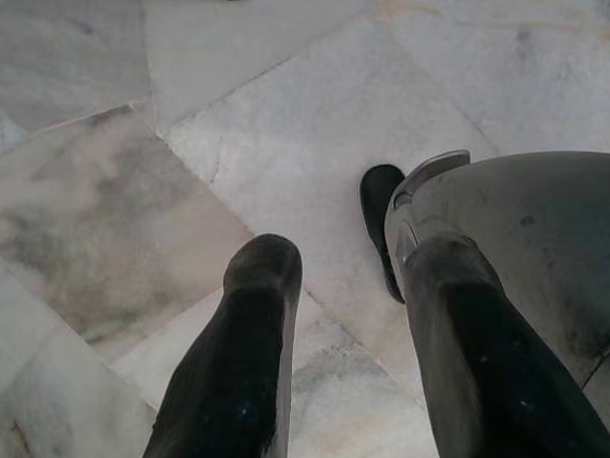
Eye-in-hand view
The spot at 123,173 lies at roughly 600 mm from the camera.
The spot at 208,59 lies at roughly 574 mm from the camera.
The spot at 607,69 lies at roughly 541 mm from the camera.
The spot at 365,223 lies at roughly 580 mm from the camera.
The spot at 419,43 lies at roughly 554 mm from the camera.
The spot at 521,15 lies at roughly 541 mm from the camera.
